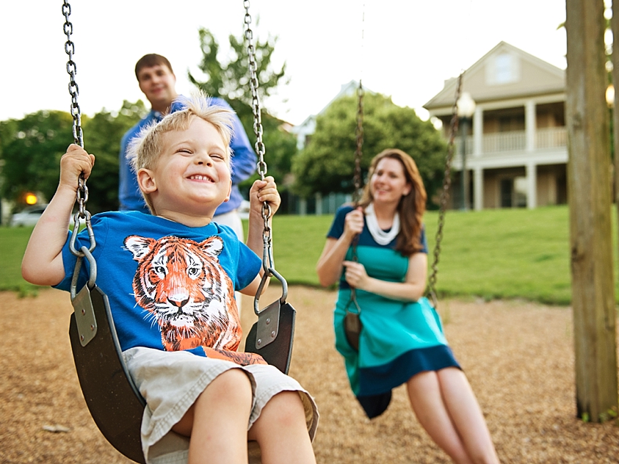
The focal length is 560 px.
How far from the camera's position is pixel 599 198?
2.94 meters

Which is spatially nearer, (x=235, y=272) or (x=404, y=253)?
(x=235, y=272)

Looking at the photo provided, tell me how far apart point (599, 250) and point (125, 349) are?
251cm

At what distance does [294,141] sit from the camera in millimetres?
26719

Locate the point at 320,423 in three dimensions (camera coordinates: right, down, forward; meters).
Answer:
(0.07, 1.23, 3.59)

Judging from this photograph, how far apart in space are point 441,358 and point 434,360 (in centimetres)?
4

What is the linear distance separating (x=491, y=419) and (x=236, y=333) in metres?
2.50

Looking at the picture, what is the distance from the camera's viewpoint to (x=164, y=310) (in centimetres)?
157

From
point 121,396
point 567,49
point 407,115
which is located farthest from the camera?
point 407,115

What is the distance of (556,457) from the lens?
9.34ft

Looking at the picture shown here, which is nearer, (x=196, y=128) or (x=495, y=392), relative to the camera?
(x=196, y=128)

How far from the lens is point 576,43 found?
9.64 feet

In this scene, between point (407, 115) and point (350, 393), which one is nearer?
point (350, 393)

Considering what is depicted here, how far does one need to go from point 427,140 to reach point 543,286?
1342 cm

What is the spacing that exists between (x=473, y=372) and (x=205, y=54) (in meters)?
14.9

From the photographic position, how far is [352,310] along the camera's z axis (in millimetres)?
2917

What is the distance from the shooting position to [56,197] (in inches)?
63.9

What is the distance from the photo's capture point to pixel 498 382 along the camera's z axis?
441 centimetres

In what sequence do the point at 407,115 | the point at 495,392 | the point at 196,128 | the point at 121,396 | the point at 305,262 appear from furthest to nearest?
the point at 407,115, the point at 305,262, the point at 495,392, the point at 196,128, the point at 121,396

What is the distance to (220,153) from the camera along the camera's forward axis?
1.75m

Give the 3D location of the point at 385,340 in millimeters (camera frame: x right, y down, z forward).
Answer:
(378, 536, 2756)

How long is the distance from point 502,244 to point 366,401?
27.0ft

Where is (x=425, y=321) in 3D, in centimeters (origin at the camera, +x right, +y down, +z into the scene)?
(60, 46, 286)
